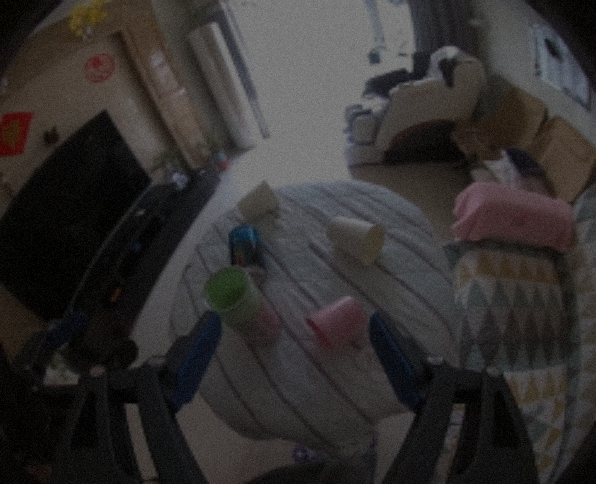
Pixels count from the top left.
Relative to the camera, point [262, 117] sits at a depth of 8.3 feet.
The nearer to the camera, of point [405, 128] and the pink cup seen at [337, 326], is the pink cup seen at [337, 326].
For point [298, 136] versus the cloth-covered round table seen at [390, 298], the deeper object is point [298, 136].
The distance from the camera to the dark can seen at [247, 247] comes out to 1.4 feet.
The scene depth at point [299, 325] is 1.2 feet.
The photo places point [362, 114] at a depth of 5.1 feet.
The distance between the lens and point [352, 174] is 5.7 feet.
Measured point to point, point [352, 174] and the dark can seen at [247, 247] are 5.2 feet apart.
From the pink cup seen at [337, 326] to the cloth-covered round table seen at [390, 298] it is 0.4 feet.
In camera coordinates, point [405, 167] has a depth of 5.4 feet.
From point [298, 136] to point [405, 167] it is 4.5 feet.
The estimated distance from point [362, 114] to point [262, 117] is 4.9 feet.
